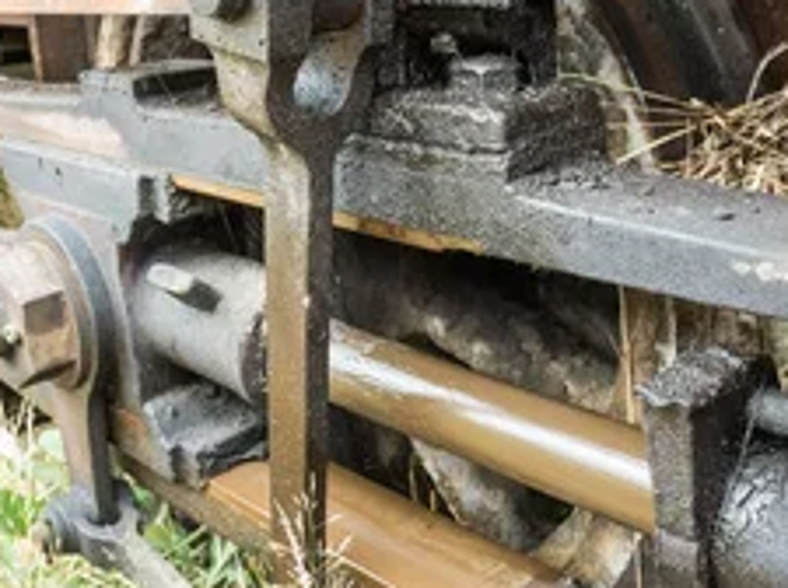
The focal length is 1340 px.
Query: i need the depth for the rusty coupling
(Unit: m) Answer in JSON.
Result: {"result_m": 1.75}
